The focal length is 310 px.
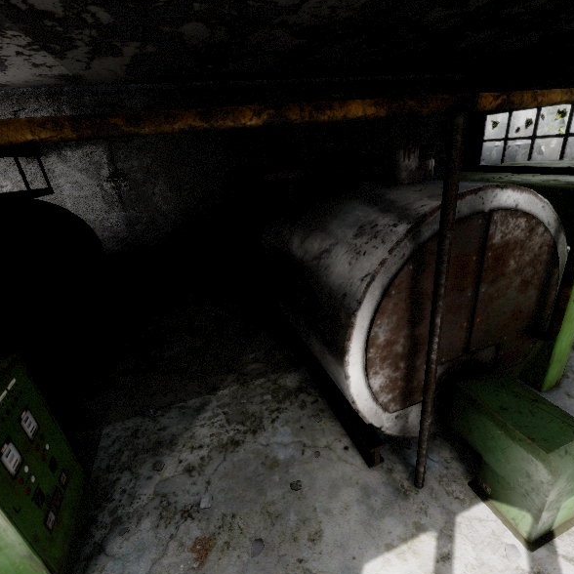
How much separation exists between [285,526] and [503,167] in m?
13.8

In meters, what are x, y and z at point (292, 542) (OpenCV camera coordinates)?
(0.07, 3.08, 3.72)

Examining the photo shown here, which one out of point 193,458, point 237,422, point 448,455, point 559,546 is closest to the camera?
point 559,546

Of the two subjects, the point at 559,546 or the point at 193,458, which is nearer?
the point at 559,546

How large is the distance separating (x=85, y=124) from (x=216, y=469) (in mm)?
4710

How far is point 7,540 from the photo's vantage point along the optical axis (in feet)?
9.88

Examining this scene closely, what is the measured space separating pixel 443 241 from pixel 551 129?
38084 mm

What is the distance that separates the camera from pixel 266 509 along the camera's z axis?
4109 millimetres

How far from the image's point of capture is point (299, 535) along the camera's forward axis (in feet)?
12.4

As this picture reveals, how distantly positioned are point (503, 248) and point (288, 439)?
416cm

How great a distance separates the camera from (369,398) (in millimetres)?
3923

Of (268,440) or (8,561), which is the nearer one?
(8,561)

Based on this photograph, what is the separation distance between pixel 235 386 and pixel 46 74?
34.6 ft

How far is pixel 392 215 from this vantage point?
3601 millimetres

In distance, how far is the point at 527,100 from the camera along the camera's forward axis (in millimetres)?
2612

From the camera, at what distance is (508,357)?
4.53 metres

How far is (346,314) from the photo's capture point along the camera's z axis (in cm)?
351

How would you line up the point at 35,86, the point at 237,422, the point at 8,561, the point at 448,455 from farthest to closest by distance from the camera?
1. the point at 35,86
2. the point at 237,422
3. the point at 448,455
4. the point at 8,561

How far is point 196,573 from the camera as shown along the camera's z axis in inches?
140

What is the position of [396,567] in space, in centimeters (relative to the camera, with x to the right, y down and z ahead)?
(122, 310, 337)

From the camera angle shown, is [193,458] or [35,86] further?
[35,86]

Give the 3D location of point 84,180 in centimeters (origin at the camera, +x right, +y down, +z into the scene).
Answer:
(-750, -396, 1193)

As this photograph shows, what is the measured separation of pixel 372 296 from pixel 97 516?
4.72 meters
